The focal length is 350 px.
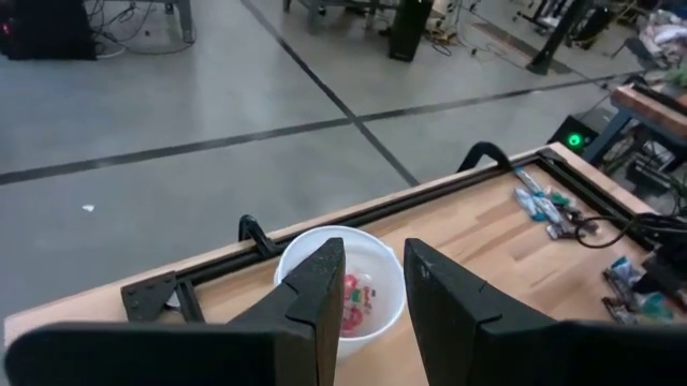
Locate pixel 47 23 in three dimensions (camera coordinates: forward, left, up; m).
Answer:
(2.077, 1.797, 1.043)

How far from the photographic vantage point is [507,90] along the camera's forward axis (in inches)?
139.30

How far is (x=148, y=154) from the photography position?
1806 millimetres

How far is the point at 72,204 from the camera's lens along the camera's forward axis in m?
1.496

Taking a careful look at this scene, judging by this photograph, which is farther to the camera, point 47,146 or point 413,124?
point 413,124

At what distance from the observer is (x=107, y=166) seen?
66.48 inches

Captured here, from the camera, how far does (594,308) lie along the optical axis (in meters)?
0.592

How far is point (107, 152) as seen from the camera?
1752 millimetres

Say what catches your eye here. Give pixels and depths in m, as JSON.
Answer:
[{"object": "white basket", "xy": [378, 281], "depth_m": 0.447}]

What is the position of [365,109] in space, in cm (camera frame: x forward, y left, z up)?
(264.0, -15.1, 65.2)

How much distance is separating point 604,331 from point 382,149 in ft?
7.593

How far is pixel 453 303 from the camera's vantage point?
0.069 metres

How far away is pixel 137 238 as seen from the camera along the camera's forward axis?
1450 millimetres

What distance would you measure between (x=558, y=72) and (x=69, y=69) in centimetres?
506.9

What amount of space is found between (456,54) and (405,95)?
1.496 meters

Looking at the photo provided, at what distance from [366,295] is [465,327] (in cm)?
40.5

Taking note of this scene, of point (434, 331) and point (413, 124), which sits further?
point (413, 124)

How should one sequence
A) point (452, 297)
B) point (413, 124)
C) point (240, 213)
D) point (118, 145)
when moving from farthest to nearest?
point (413, 124), point (118, 145), point (240, 213), point (452, 297)
